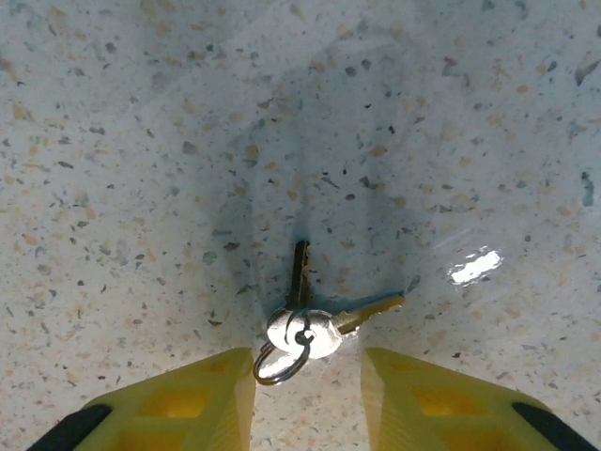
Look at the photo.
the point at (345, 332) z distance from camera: 9.3 centimeters
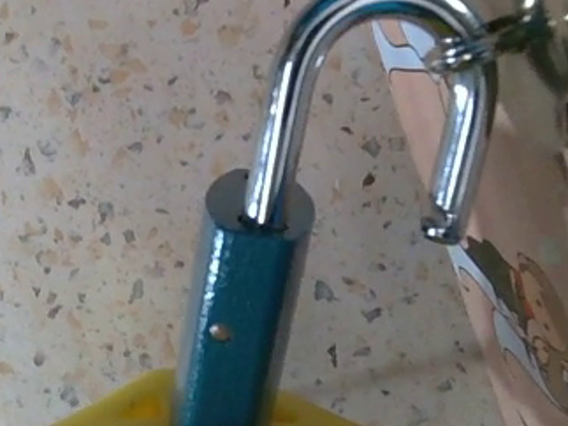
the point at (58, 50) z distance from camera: 10.8 centimeters
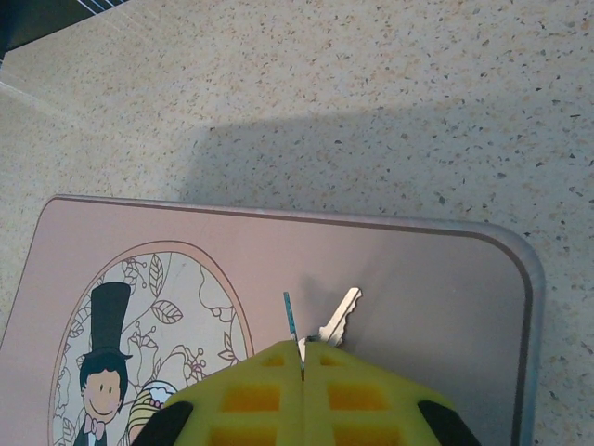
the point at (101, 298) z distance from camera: 16.0 centimeters
